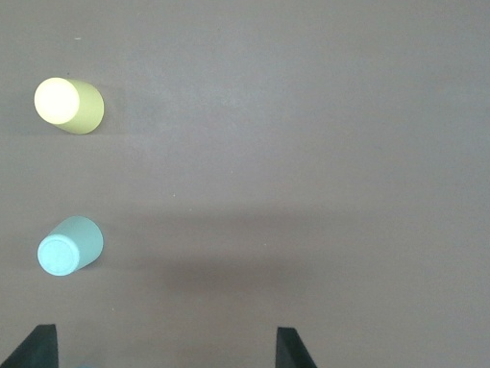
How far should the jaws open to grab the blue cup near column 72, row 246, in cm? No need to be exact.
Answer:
6 centimetres
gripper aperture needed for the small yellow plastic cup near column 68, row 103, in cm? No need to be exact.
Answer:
6 centimetres
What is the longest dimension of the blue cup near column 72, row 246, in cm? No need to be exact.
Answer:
10 centimetres
